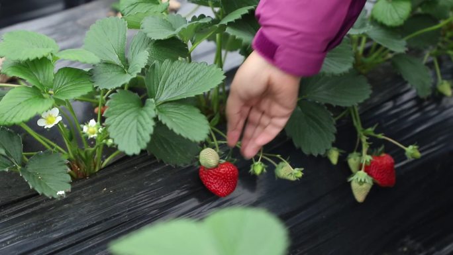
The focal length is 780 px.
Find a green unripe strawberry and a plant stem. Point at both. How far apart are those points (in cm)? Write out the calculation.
Green unripe strawberry: pixel (361, 185), depth ≈ 90.8 cm
Plant stem: pixel (77, 123), depth ≈ 86.1 cm
Offset across the image ≈ 33.1 cm
Depth offset = 90.8 − 86.1 = 4.7 cm
Straight-line distance = √(offset across the image² + depth offset²) = √(33.1² + 4.7²) = 33.4 cm
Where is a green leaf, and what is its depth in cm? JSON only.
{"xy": [182, 80], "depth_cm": 81.6}
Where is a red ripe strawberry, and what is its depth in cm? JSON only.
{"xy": [220, 178], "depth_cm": 86.1}
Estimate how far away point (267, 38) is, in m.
0.78
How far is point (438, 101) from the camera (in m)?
1.06
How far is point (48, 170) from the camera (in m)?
0.81
